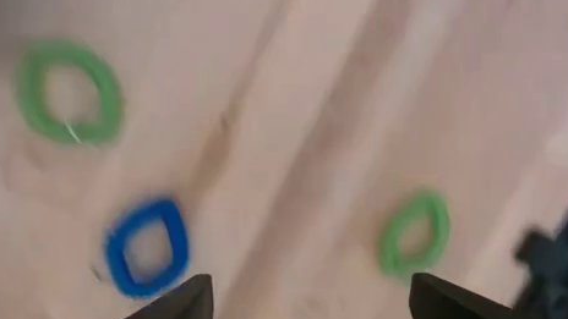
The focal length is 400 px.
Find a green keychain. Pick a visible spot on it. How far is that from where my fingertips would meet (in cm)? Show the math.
Where the fingertips would meet: pixel (308, 286), depth ≈ 11.0 cm
Green keychain: pixel (52, 53), depth ≈ 20.2 cm
Ahead = object depth - fingertip depth = 20.2 - 11.0 = 9.2 cm
Right of the fingertips ≈ -12.3 cm
Down from the fingertips ≈ -10.4 cm
Distance = √(ahead² + right² + down²) = √(9.2² + (-12.3)² + (-10.4)²) = 18.5 cm
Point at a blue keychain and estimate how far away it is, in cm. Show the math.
Location: (160, 209)
Edge pixels: (108, 262), (186, 236)
Span in pixels = √((186 - 108)² + (262 - 236)²) = 82 px
Real span ≈ 4.8 cm
Distance = focal length · real span / span in pixels = 400 · 4.8 / 82 = 23.4 cm
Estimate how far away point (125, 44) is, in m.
0.208
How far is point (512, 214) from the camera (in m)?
0.261
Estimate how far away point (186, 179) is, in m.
0.228
